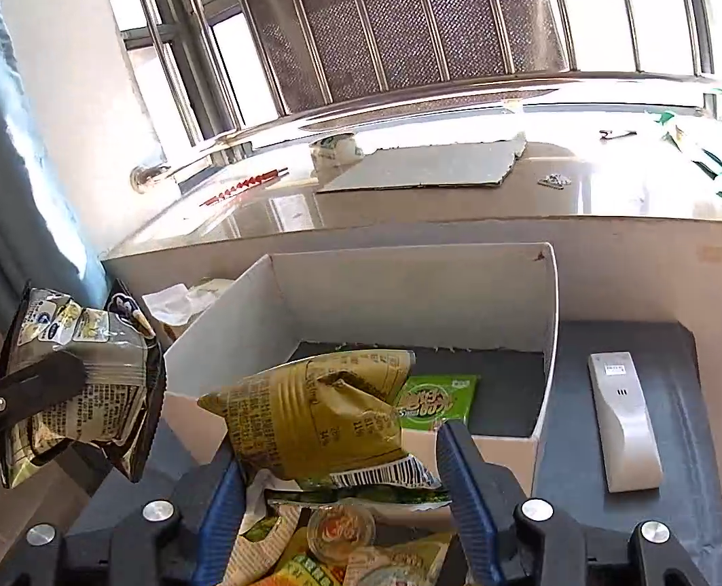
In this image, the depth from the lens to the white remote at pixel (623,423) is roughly 0.262 metres.
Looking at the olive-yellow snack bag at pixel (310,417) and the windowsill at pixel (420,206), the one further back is the windowsill.
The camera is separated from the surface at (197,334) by 0.355 metres.
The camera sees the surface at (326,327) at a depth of 0.468 metres.
